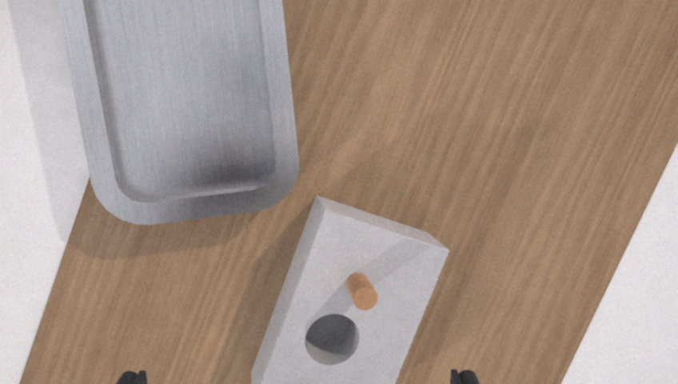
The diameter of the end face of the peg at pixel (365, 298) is 1 centimetre.
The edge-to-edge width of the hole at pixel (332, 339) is 2 centimetres.
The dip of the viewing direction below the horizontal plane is 75 degrees.
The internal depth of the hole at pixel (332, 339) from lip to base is 2 centimetres.
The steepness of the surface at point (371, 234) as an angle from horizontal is 0 degrees.
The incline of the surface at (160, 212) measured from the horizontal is 0 degrees.
